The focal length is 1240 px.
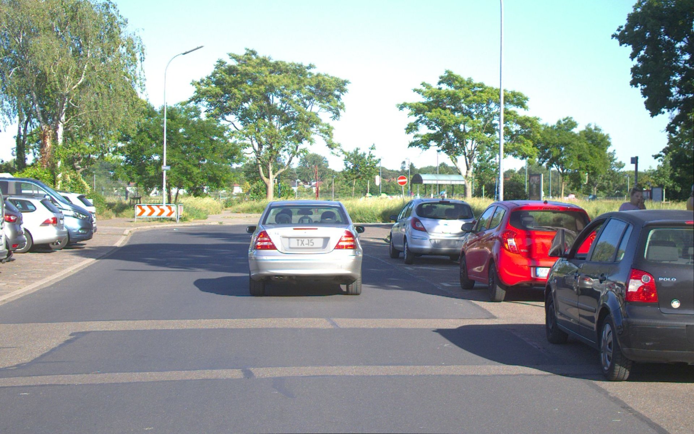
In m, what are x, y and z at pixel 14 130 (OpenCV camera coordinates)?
(-17.61, -4.34, 66.04)

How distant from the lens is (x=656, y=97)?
52637mm

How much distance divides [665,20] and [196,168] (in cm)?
3062

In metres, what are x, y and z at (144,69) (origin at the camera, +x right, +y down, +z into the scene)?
(-10.80, -7.66, 66.89)

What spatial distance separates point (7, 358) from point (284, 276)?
5752 mm

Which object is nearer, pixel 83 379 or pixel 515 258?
pixel 83 379

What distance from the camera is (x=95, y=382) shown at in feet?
34.4

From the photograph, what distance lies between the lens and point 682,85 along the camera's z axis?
57671 mm

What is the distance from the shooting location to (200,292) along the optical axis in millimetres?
19758

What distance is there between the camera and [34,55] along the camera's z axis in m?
67.4

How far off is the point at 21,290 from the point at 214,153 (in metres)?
49.7

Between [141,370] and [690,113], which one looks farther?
[690,113]

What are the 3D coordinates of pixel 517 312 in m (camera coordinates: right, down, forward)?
(2.35, 1.35, 16.86)

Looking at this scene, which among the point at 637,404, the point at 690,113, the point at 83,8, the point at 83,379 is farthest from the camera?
the point at 83,8

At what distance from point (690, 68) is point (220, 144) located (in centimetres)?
2637

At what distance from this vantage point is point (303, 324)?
14853 millimetres

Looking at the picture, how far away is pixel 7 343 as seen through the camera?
1333 centimetres

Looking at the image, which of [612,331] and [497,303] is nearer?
[612,331]

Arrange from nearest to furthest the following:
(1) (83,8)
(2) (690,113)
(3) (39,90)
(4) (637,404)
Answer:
(4) (637,404) < (2) (690,113) < (1) (83,8) < (3) (39,90)

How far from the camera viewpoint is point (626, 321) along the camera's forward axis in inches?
400

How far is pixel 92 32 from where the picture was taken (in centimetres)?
6214

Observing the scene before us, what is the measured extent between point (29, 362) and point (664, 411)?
236 inches

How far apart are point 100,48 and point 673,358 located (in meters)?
54.7
